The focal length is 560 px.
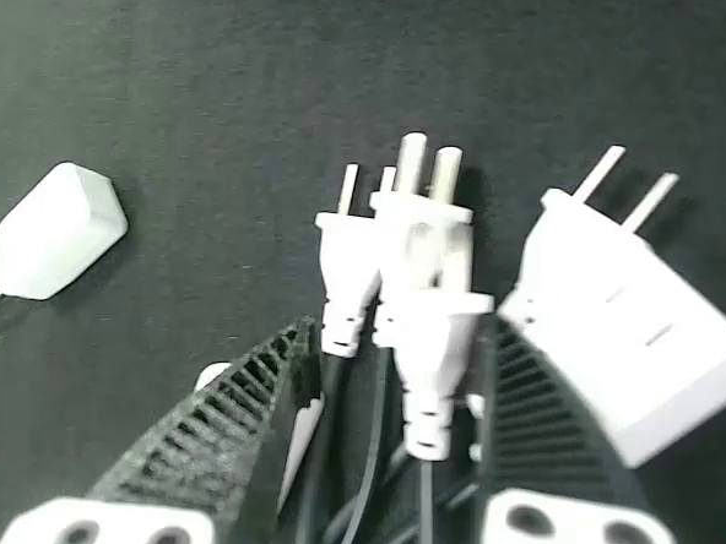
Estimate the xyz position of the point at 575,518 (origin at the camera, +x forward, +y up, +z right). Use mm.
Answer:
(78, -34, 29)

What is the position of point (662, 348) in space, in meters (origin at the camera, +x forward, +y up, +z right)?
(0.103, -0.014, 0.055)

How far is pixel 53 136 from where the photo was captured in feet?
0.744

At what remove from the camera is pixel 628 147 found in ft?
0.413

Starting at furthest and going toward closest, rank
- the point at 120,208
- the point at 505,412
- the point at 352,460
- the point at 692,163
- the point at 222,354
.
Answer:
1. the point at 120,208
2. the point at 222,354
3. the point at 352,460
4. the point at 692,163
5. the point at 505,412

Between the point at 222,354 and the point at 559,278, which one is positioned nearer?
the point at 559,278

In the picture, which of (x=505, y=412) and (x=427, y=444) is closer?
(x=505, y=412)

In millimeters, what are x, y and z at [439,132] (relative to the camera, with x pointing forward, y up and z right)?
(147, 37, 20)

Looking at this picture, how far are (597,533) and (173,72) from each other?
18.8 centimetres

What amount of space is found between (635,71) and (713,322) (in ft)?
0.201

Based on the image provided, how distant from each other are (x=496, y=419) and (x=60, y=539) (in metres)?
0.068

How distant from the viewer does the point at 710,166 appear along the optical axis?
118 millimetres

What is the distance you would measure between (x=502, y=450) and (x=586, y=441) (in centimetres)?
1.4

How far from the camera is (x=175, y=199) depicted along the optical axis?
18.7 centimetres

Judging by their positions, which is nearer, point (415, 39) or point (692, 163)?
point (692, 163)

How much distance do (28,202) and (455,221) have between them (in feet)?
0.514

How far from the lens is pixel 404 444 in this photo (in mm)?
138

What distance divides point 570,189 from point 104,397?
0.531ft

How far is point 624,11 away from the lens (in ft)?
0.428

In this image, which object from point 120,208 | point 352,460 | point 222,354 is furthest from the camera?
point 120,208

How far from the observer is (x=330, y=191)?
0.525 ft

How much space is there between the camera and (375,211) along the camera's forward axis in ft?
0.498

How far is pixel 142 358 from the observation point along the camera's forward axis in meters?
0.185
